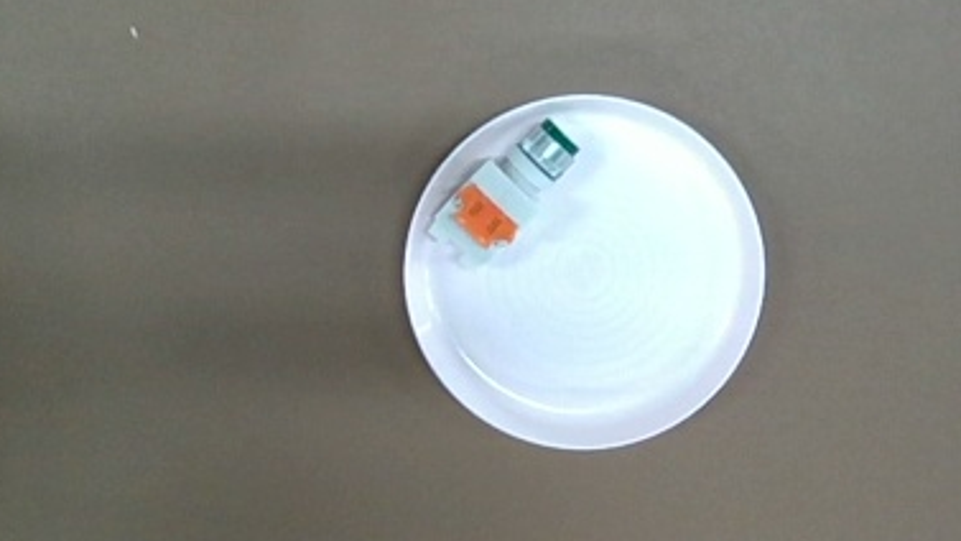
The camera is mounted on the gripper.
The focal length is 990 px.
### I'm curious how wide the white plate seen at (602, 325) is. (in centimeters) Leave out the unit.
18.4

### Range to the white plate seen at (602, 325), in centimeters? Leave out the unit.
51.9

